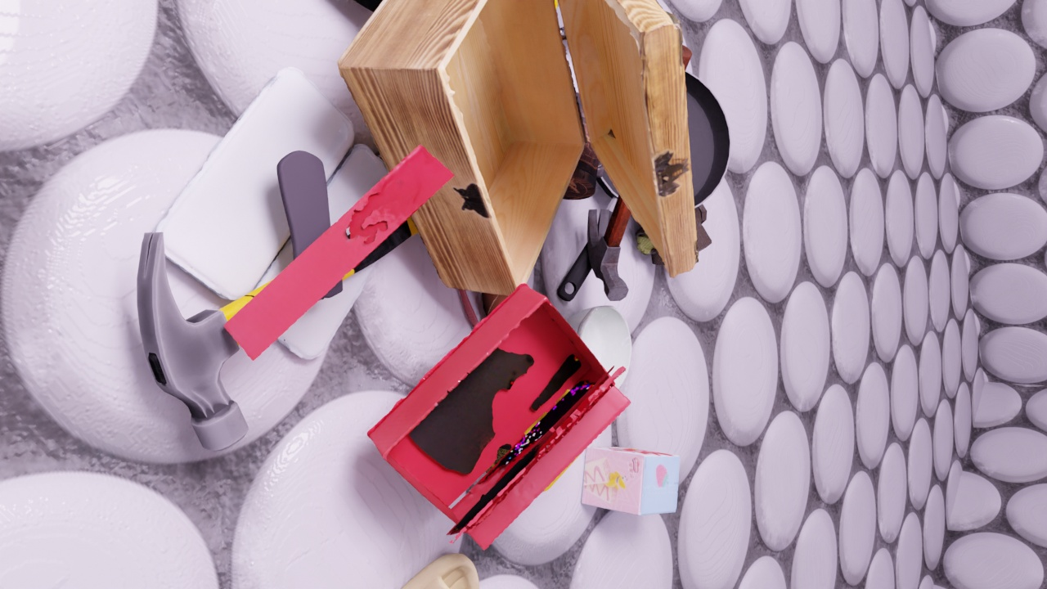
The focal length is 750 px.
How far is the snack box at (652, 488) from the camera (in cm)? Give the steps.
Edge pixels: (605, 482), (678, 482)
Physical size: about 9.8 cm
Size in pixels = 678 - 605 = 73 px
Distance from the camera = focal length * physical size / size in pixels = 750 * 9.8 / 73 = 100.7 cm
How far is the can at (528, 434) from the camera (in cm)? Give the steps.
Edge pixels: (570, 389), (484, 479)
Physical size: about 14.0 cm
Size in pixels = sqrt((570 - 484)^2 + (479 - 389)^2) = 124 px
Distance from the camera = focal length * physical size / size in pixels = 750 * 14.0 / 124 = 84.7 cm
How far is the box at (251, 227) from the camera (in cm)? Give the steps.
Edge pixels: (350, 120), (219, 296)
Physical size: about 19.5 cm
Size in pixels = sqrt((350 - 219)^2 + (296 - 120)^2) = 219 px
Distance from the camera = focal length * physical size / size in pixels = 750 * 19.5 / 219 = 66.8 cm
